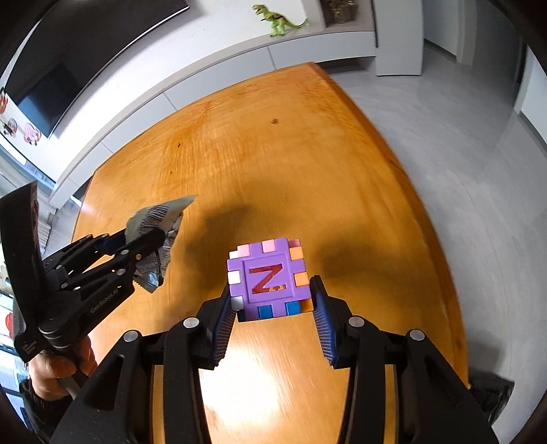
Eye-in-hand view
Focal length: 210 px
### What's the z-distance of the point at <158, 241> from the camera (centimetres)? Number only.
17.3

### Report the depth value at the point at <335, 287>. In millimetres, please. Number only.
182

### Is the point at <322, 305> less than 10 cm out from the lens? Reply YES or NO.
YES.

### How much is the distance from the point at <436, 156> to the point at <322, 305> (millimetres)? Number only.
917

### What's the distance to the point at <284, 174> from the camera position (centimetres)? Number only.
25.0

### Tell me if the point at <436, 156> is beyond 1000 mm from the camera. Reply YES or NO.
NO.

